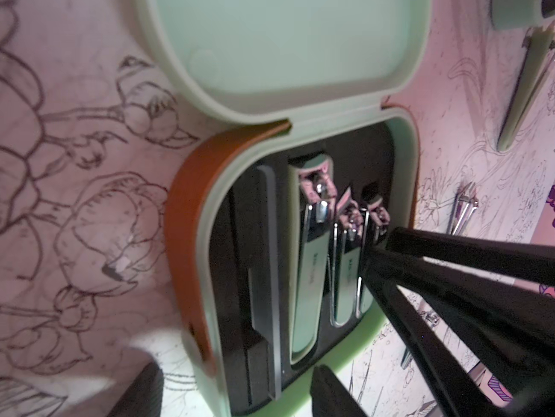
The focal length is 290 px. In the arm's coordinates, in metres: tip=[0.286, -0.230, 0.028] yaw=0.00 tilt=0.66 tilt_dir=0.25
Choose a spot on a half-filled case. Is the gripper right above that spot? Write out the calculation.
Half-filled case: pixel (288, 49)
Going straight down, the gripper lands at: (232, 373)
Gap right in the picture: about 0.017 m
Gap up in the picture: about 0.094 m
Picture right, in the arm's axes = (cos(yaw), sin(yaw)) = (cos(0.00), sin(0.00)) = (1.000, 0.000)
Picture up, in the arm's axes = (-sin(yaw), cos(yaw)) = (0.000, 1.000)
Move = gap right * picture right + gap up * picture up = 0.017 * (1.000, 0.000) + 0.094 * (0.000, 1.000) = (0.017, 0.094) m
New position = tip + move = (0.286, -0.230) + (0.017, 0.094) = (0.303, -0.136) m
Distance to move = sqrt(0.017^2 + 0.094^2) = 0.096 m
Lined up (within 0.02 m)? 0.096 >= 0.02, so no
